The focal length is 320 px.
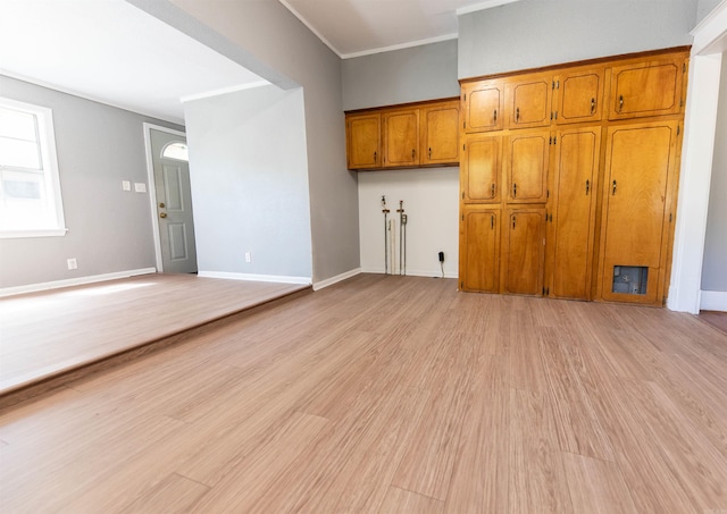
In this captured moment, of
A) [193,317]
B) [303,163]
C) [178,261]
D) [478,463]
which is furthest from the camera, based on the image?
[178,261]

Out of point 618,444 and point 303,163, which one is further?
point 303,163

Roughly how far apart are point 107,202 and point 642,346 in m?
6.11

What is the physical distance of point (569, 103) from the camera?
313 cm

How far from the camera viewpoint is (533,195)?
3.34m

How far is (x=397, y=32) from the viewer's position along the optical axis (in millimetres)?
3717

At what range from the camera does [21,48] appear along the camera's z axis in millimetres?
3129

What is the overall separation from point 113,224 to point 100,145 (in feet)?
3.52

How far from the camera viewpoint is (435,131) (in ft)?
13.2

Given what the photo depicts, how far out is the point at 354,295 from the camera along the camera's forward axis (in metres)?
3.63

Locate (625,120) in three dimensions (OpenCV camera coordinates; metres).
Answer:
(2.42, -1.26, 3.00)

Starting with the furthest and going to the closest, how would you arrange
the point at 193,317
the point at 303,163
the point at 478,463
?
the point at 303,163 → the point at 193,317 → the point at 478,463

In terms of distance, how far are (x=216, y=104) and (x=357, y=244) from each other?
2.67m

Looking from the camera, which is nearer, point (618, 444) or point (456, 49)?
point (618, 444)

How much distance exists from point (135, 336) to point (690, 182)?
4542mm

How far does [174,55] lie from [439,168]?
10.8 ft

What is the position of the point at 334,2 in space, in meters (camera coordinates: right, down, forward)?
(-0.28, -2.47, 3.15)

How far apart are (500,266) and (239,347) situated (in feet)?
9.00

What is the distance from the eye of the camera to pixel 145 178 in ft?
16.6

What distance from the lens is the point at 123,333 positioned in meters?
2.33

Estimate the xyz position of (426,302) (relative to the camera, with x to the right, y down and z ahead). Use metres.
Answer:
(0.64, 0.46, 3.31)

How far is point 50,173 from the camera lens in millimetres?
3982

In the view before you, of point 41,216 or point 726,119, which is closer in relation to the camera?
point 726,119
